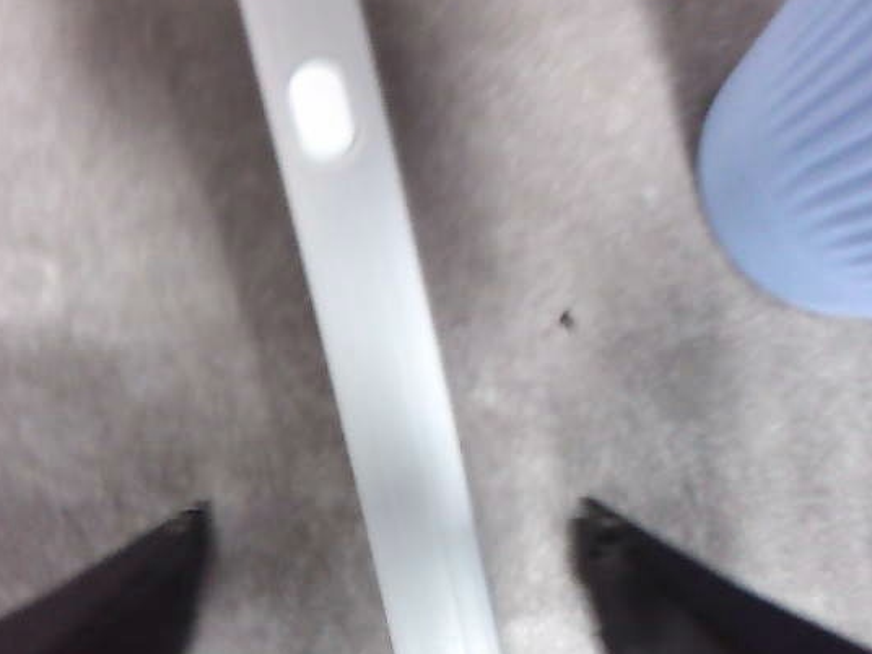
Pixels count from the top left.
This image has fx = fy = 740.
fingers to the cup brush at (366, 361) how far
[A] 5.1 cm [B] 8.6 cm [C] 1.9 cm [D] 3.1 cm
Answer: D
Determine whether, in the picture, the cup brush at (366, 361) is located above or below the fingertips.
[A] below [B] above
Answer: B
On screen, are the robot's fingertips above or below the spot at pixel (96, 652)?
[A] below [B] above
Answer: B
